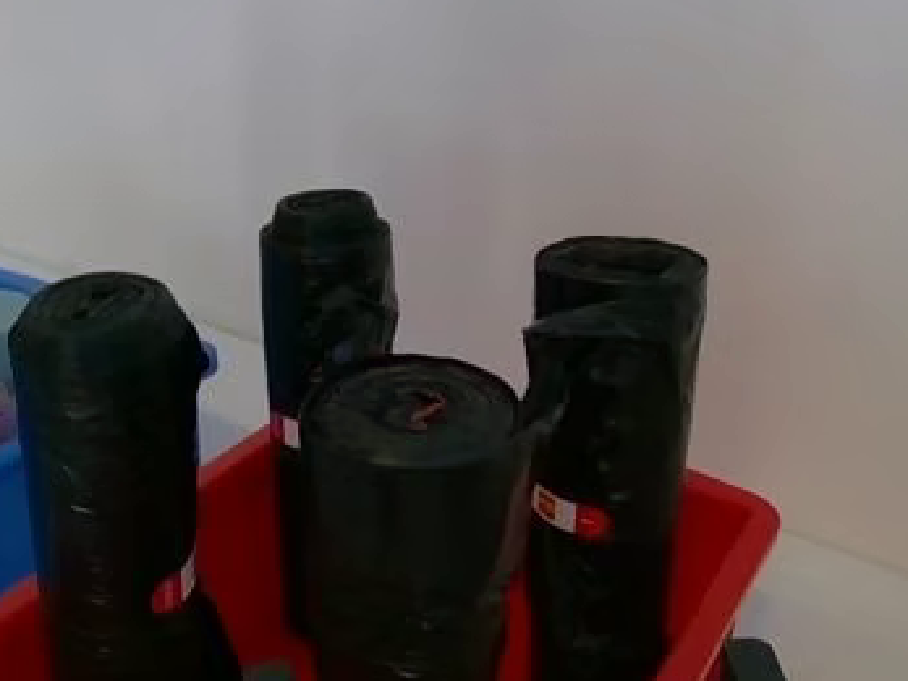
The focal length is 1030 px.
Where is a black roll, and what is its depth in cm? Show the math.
Location: (108, 354)
Edge pixels: (38, 569), (191, 551)
Span in pixels = √((191 - 38)² + (569 - 551)²) = 154 px
Physical span ≈ 3.6 cm
Distance from the camera = focal length · physical span / span in pixels = 1030 · 3.6 / 154 = 24.1 cm
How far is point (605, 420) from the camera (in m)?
0.28
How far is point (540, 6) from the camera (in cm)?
42.3
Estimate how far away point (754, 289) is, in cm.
41.9
